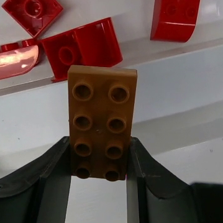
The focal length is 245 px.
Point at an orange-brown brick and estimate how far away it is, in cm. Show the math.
Location: (100, 122)
Endpoints: (69, 121), (131, 126)
Size in pixels = sqrt((131 - 69)^2 + (126 - 121)^2) = 62 px
Physical size ≈ 3.1 cm
Depth = focal length * physical size / size in pixels = 245 * 3.1 / 62 = 12.2 cm
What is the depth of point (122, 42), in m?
0.21
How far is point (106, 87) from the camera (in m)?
0.11
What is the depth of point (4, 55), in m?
0.18
